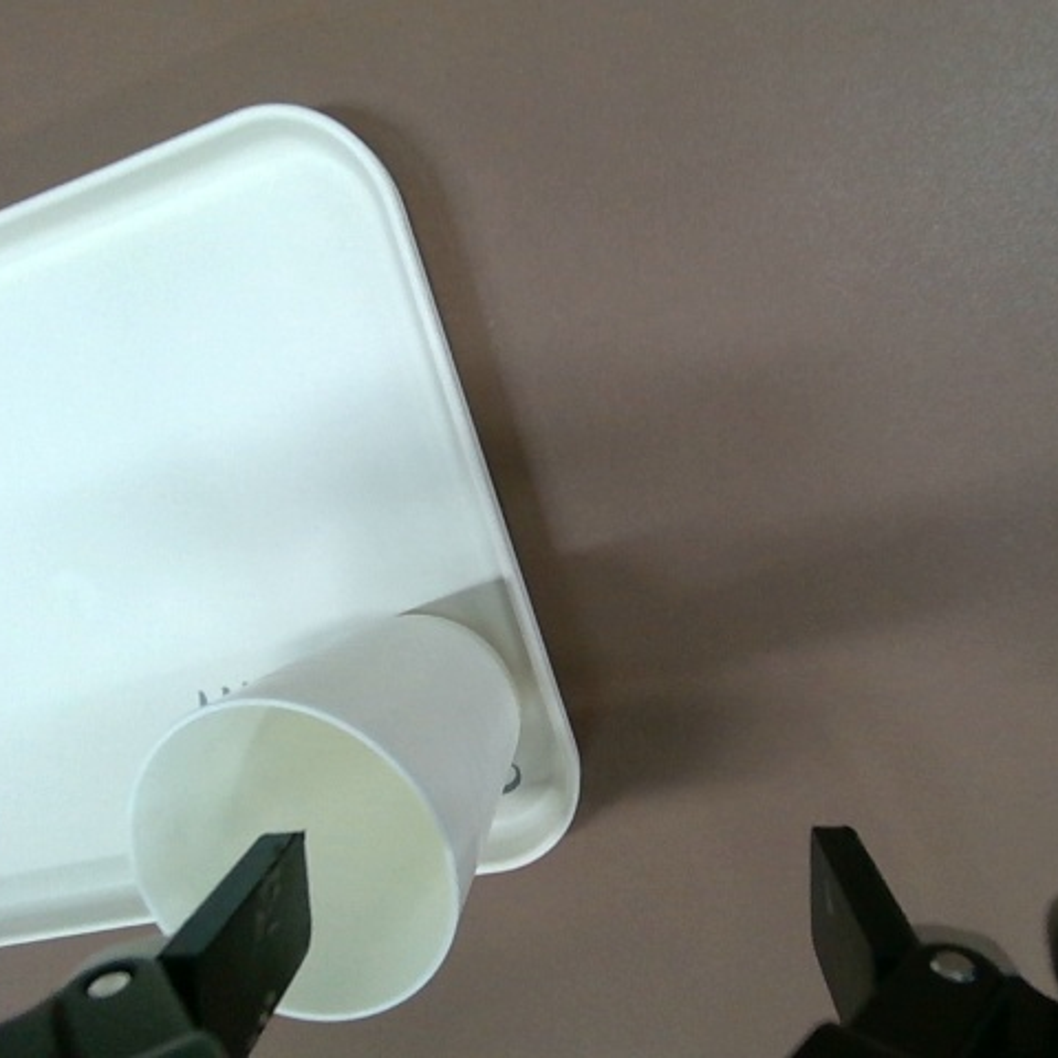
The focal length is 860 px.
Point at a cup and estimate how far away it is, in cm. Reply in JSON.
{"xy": [245, 765], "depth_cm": 21.1}
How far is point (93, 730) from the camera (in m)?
0.281
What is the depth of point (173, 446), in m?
0.248
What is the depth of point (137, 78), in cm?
22.9
